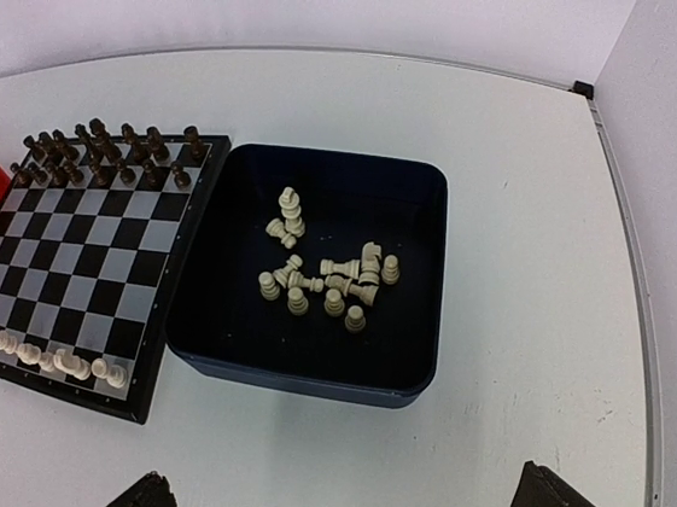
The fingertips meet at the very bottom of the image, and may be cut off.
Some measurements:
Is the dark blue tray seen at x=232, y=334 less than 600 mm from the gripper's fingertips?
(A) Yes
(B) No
A
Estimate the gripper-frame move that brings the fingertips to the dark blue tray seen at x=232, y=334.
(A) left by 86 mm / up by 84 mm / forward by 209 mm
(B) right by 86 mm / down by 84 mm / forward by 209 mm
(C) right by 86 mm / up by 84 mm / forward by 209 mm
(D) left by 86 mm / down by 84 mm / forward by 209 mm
D
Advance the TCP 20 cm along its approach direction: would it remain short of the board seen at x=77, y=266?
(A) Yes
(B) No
A
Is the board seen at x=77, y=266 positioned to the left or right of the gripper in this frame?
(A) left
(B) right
A
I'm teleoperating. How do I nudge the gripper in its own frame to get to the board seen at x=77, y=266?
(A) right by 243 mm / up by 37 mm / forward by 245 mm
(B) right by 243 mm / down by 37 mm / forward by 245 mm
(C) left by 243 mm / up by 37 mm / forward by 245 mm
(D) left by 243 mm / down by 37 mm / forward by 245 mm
D
